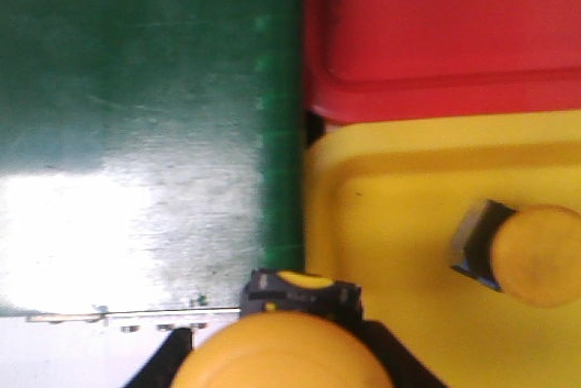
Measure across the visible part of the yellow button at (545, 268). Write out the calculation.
Actual size ≈ 3.6 cm
Endpoints: (545, 206), (545, 306)
Size in pixels = 306 − 206 = 100 px
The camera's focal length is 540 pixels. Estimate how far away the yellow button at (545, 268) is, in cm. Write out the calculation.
Distance = focal length × actual size ÷ size in pixels = 540 × 3.6 ÷ 100 = 19.4 cm
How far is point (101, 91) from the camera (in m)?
0.213
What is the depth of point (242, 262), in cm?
21.2
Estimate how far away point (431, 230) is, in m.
0.274
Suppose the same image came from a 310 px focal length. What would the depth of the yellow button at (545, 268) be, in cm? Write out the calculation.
Distance = focal length × actual size ÷ size in pixels = 310 × 3.6 ÷ 100 = 11.2 cm
